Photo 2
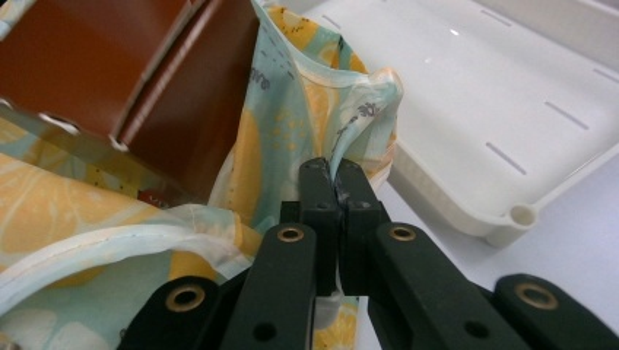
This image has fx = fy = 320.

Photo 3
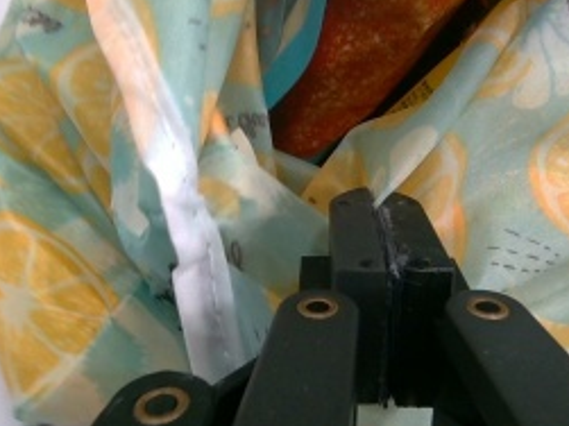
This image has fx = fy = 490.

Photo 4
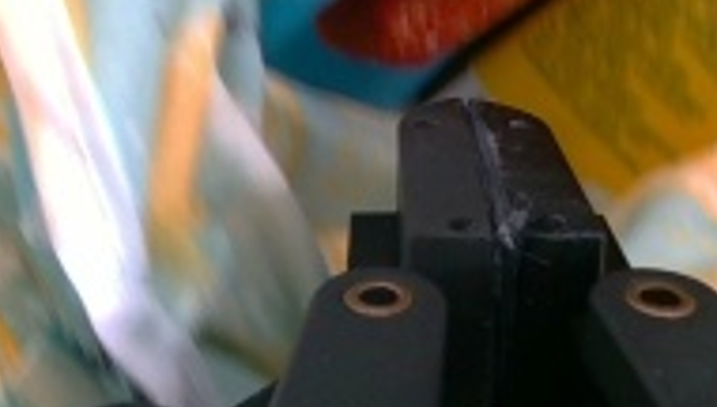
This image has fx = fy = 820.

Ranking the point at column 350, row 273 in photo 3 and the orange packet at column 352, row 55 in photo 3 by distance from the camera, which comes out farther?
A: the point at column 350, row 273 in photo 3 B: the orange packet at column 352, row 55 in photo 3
B
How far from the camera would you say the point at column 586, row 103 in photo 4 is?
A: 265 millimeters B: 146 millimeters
B
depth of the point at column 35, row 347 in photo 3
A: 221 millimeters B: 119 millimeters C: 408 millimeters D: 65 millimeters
B
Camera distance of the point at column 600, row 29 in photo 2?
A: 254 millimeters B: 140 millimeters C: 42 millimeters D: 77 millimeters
A
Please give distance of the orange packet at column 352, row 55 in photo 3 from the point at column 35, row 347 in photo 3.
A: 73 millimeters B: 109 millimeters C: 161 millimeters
B
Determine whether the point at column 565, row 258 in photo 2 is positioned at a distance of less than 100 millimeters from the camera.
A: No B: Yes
A
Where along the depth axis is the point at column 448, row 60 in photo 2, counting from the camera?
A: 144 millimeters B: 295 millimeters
B
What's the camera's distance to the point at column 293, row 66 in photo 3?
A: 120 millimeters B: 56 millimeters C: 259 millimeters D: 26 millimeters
A
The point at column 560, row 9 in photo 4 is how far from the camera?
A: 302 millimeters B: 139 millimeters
B
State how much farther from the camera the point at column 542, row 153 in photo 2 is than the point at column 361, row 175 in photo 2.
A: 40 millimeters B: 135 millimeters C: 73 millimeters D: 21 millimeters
B
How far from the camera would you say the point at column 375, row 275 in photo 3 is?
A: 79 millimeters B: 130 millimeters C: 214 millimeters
A
